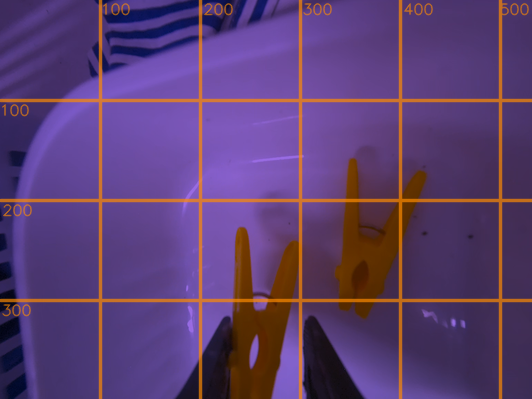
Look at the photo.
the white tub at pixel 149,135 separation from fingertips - 8.2 centimeters
